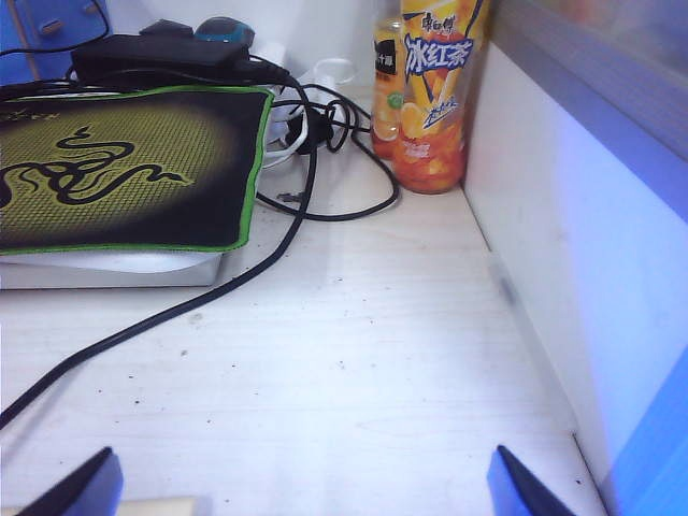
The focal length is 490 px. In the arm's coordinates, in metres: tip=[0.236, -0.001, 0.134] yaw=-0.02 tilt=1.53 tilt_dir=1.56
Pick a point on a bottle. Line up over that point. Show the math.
Bottle: at (443, 29)
Going straight down, the gripper lands: below the picture
Error right in the picture ≈ 0.068 m
Error up in the picture ≈ 0.335 m
Picture right, in the arm's axes = (cos(yaw), sin(yaw)) = (cos(-0.02), sin(-0.02)) = (1.000, -0.020)
Picture up, in the arm's axes = (-sin(yaw), cos(yaw)) = (0.020, 1.000)
Move = error right × picture right + error up × picture up = 0.068 × (1.000, -0.020) + 0.335 × (0.020, 1.000) = (0.075, 0.334) m
Target = tip + move = (0.236, -0.001) + (0.075, 0.334) = (0.311, 0.333) m
Length of the move = √(0.075² + 0.334²) = 0.342 m
Lined up already (within 0.02 m)? 0.342 ≥ 0.02, so no
